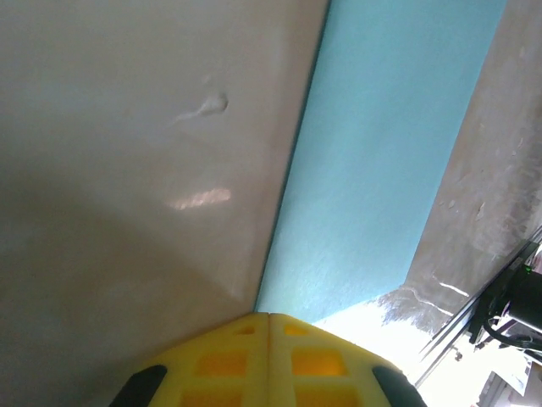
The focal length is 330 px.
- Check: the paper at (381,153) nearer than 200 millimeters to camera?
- Yes
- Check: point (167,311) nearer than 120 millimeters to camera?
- Yes
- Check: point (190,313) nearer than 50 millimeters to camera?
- No
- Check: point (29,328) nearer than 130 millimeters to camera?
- Yes
